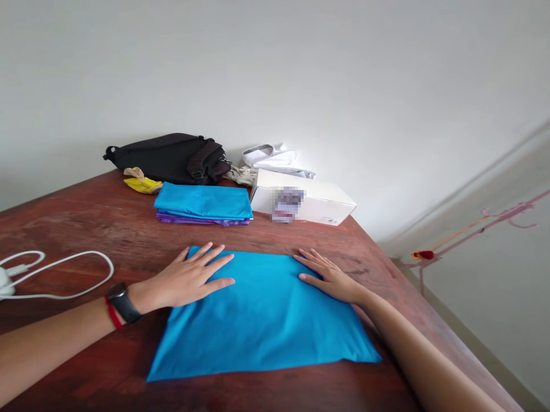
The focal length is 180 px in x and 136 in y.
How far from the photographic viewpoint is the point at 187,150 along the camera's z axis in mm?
670

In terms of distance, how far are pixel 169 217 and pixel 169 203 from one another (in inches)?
1.96

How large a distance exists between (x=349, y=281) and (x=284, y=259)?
141 millimetres

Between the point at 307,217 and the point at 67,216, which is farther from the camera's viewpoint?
the point at 307,217

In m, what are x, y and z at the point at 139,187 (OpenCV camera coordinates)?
(-0.436, -0.078, 0.518)

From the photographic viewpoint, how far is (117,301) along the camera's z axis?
0.21 metres

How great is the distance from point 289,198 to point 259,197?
9.9cm

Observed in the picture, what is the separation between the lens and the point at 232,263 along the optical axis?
0.38m

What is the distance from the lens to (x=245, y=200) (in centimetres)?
52.0

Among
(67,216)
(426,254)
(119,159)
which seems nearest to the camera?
(67,216)

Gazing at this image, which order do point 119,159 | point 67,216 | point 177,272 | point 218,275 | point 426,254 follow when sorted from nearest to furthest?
1. point 177,272
2. point 218,275
3. point 67,216
4. point 119,159
5. point 426,254

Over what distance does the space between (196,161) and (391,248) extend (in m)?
1.79

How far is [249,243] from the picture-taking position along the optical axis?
464 mm

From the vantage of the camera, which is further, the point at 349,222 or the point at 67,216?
the point at 349,222

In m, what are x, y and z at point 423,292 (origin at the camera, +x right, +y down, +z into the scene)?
(1.072, 0.832, 1.457)

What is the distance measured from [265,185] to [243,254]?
11.25 inches

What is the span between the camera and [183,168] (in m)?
0.63

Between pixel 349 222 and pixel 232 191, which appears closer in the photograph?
pixel 232 191

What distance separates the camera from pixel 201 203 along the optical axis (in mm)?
448

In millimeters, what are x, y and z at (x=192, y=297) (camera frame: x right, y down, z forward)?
(-134, 194, 274)

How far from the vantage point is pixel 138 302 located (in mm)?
221

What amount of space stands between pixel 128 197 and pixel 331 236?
665 mm

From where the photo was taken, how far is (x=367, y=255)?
22.71 inches
